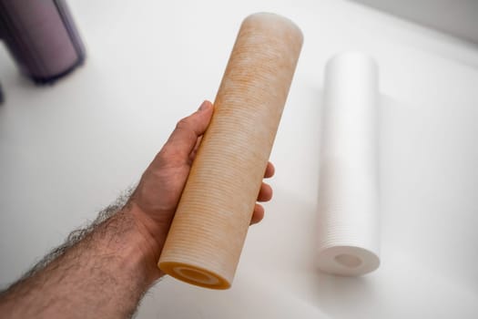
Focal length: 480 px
[INFO] the white water filter cartridge @ column 350, row 167 vs the beige stained filter @ column 234, row 155 closest: the beige stained filter
[INFO] the beige stained filter @ column 234, row 155 overall length: 247 millimetres
[INFO] gripper opening for the beige stained filter @ column 234, row 155: 59 millimetres
[INFO] the white water filter cartridge @ column 350, row 167 size along longest axis: 243 millimetres
[INFO] breadth of the white water filter cartridge @ column 350, row 167: 62 millimetres
